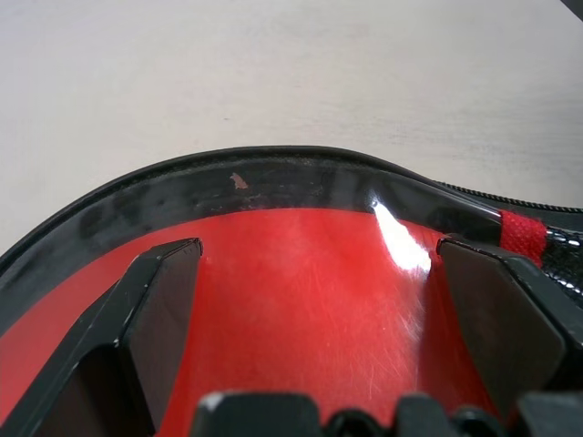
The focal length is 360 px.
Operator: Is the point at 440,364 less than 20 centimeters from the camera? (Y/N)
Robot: Y
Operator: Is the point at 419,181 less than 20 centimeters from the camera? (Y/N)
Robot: Y
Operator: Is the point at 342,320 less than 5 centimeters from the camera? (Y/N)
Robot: N
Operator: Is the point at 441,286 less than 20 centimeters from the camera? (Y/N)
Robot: Y
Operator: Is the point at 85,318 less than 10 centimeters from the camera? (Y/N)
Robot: Y
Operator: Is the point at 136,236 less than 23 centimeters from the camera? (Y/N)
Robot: Y
